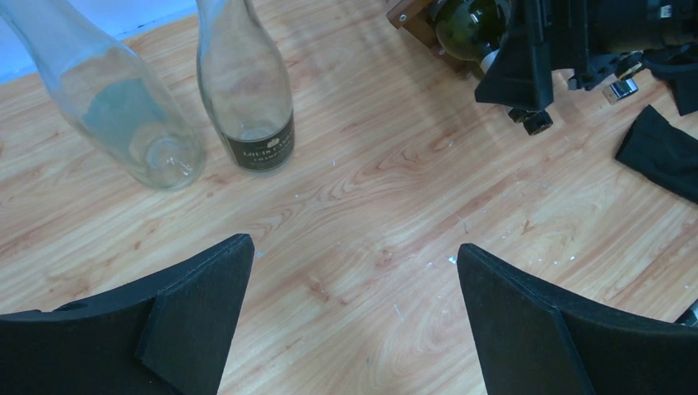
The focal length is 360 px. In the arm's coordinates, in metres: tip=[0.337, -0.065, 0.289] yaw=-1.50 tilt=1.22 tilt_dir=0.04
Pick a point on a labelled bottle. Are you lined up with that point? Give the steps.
Labelled bottle: at (240, 66)
Where the gripper would land if lowered straight down: (330, 298)
Offset right in the picture ≈ -0.082 m
Offset up in the picture ≈ 0.153 m
Picture right, in the arm's axes = (cos(yaw), sin(yaw)) = (cos(-1.50), sin(-1.50)) = (0.071, -0.997)
Picture up, in the arm's axes = (-sin(yaw), cos(yaw)) = (0.997, 0.071)
Move = offset right × picture right + offset up × picture up = -0.082 × (0.071, -0.997) + 0.153 × (0.997, 0.071) = (0.147, 0.093) m
Goal = tip + move = (0.337, -0.065) + (0.147, 0.093) = (0.484, 0.028) m
Distance to move = √(0.147² + 0.093²) = 0.174 m
Lined up (within 0.02 m)? 0.174 ≥ 0.02, so no
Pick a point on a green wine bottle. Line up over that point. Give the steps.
Green wine bottle: at (471, 20)
Where the gripper would land if lowered straight down: (330, 298)
Offset right in the picture ≈ 0.118 m
Offset up in the picture ≈ 0.250 m
Picture right, in the arm's axes = (cos(yaw), sin(yaw)) = (cos(-1.50), sin(-1.50)) = (0.071, -0.997)
Picture up, in the arm's axes = (-sin(yaw), cos(yaw)) = (0.997, 0.071)
Move = offset right × picture right + offset up × picture up = 0.118 × (0.071, -0.997) + 0.250 × (0.997, 0.071) = (0.258, -0.100) m
Goal = tip + move = (0.337, -0.065) + (0.258, -0.100) = (0.595, -0.165) m
Distance to move = √(0.258² + (-0.100)²) = 0.277 m
Lined up already (within 0.02 m)? 0.277 ≥ 0.02, so no
